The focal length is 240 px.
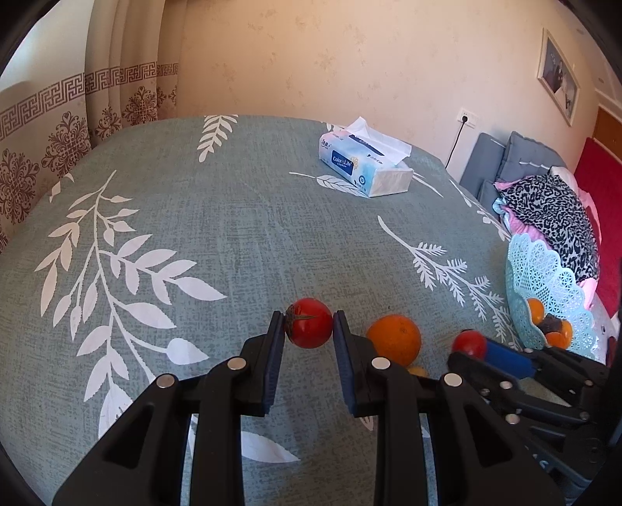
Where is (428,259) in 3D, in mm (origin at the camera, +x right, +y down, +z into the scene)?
(131, 2, 238)

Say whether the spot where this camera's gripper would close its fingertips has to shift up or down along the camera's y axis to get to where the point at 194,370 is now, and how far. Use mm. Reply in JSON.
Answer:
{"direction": "down", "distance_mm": 35}

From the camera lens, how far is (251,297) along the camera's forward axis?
6.71 inches

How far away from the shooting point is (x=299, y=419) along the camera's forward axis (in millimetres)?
117

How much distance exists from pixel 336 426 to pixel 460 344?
0.097 m

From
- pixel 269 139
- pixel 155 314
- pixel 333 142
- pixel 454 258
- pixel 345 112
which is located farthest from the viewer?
pixel 345 112

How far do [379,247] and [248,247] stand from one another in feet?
0.422

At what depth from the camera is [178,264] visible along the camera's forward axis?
175 mm

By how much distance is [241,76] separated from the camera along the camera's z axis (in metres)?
0.749

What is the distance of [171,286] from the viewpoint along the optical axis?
0.160 m

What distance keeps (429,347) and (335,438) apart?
104 millimetres

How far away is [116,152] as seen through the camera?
276 millimetres

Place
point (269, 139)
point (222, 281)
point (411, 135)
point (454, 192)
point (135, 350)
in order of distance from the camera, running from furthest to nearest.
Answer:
1. point (411, 135)
2. point (454, 192)
3. point (269, 139)
4. point (222, 281)
5. point (135, 350)

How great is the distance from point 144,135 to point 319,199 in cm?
34.7

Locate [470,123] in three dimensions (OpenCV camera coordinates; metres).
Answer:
(0.995, -0.816, 1.046)

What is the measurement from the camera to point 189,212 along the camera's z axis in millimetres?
217

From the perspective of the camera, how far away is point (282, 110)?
897 millimetres

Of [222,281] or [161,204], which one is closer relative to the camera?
[222,281]

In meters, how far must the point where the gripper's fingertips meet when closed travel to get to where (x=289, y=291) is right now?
0.053

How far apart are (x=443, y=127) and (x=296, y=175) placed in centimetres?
126.0

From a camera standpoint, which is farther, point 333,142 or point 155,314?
point 333,142

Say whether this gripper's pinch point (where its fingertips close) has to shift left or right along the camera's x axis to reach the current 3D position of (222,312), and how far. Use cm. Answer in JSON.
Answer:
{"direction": "left", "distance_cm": 6.0}

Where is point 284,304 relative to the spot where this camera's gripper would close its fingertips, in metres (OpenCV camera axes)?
(-0.017, 0.000, 0.041)

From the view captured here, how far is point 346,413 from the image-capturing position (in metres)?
0.124

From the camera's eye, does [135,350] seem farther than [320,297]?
No

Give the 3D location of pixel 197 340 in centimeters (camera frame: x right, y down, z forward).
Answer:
(-7.2, 5.4, 13.8)

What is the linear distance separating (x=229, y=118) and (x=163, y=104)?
62.8cm
